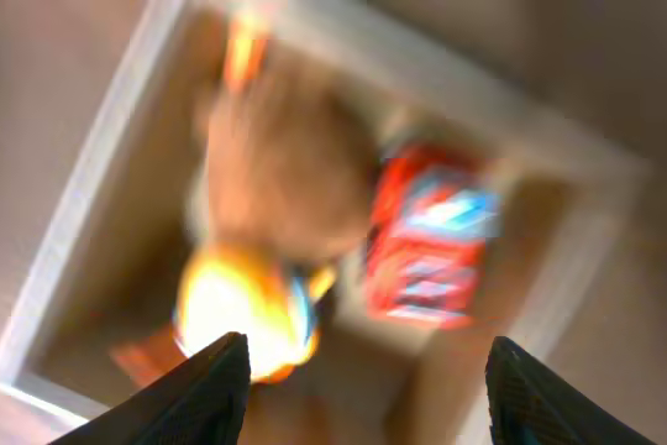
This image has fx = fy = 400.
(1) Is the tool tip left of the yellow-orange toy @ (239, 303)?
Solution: nope
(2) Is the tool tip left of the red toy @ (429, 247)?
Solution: yep
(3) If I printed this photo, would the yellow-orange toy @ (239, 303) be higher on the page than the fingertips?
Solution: yep
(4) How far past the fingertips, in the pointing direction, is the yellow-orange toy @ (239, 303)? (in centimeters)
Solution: 8.0 cm
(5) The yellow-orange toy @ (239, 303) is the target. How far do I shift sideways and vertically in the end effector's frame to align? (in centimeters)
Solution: left by 5.8 cm, down by 4.0 cm
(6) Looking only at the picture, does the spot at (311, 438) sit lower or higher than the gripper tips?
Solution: lower
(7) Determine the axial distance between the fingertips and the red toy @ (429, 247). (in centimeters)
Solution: 9.4 cm
